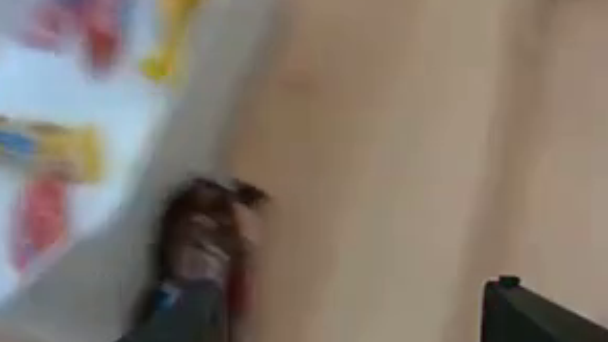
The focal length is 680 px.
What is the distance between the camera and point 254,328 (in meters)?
0.230

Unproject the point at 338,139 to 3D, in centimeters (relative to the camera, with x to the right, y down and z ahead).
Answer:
(1.3, -1.2, 25.8)

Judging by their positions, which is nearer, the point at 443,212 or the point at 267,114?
the point at 443,212

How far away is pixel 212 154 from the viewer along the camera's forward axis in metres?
0.254

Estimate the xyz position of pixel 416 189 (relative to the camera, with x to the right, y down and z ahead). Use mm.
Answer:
(40, 7, 242)

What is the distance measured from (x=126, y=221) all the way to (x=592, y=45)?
7.10 inches

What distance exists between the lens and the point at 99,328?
0.706ft

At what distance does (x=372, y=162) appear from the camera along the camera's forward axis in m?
0.250

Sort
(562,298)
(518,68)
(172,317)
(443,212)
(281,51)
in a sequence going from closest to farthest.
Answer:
1. (172,317)
2. (562,298)
3. (443,212)
4. (518,68)
5. (281,51)

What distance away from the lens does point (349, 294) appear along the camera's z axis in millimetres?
230

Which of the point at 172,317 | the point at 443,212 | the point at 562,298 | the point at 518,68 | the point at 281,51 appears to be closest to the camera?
the point at 172,317

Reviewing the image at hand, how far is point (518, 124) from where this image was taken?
0.247m

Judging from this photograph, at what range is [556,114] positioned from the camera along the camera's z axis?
0.246m

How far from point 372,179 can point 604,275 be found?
0.084 meters

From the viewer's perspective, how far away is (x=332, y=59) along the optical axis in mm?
274

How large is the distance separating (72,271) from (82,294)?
0.014m

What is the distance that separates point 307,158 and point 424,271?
0.202 feet

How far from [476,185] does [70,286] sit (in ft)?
0.455

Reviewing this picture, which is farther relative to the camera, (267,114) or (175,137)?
(267,114)

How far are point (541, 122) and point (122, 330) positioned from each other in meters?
0.162

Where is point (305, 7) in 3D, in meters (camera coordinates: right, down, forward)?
(0.000, -0.069, 0.289)

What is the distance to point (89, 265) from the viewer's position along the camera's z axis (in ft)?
0.623
